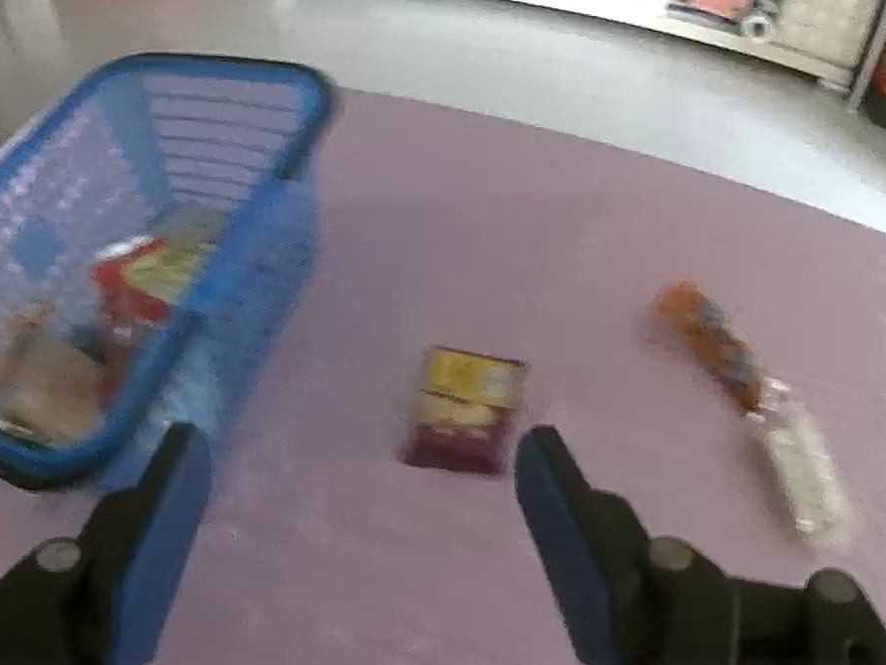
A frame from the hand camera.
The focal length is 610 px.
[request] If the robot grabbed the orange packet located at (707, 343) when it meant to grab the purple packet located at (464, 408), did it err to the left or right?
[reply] right
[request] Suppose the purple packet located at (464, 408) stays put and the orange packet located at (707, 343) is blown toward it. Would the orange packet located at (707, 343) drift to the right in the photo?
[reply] no
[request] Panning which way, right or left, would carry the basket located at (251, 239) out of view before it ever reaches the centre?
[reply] right
